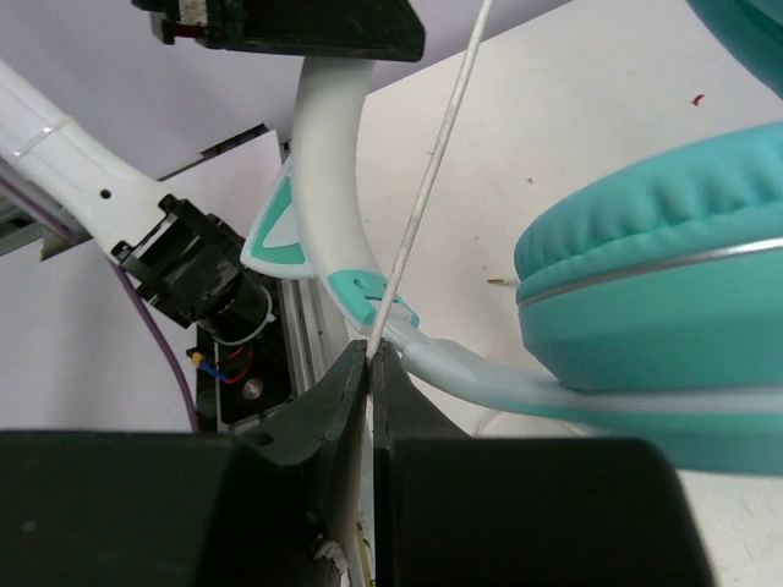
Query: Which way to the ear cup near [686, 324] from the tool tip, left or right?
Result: right
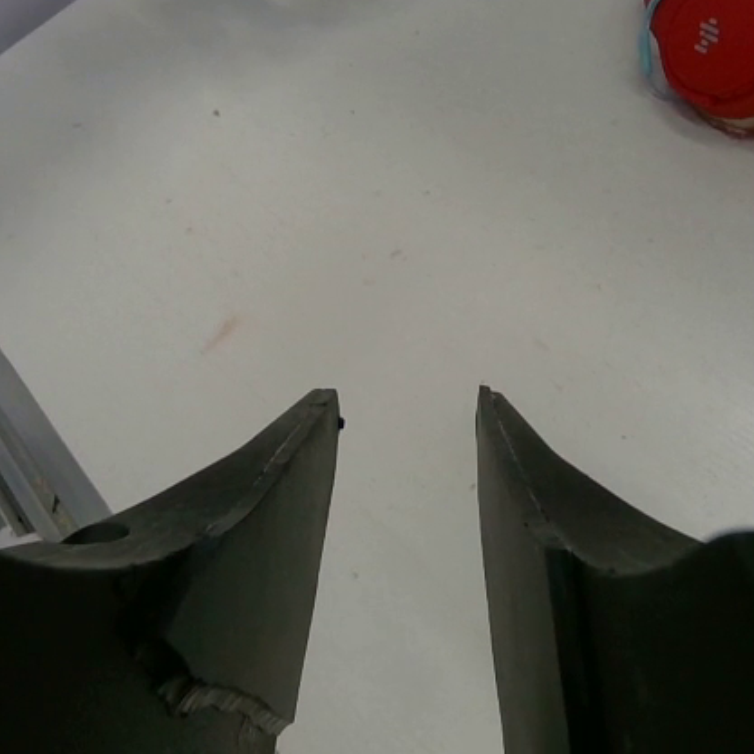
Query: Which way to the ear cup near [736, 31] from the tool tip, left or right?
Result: right
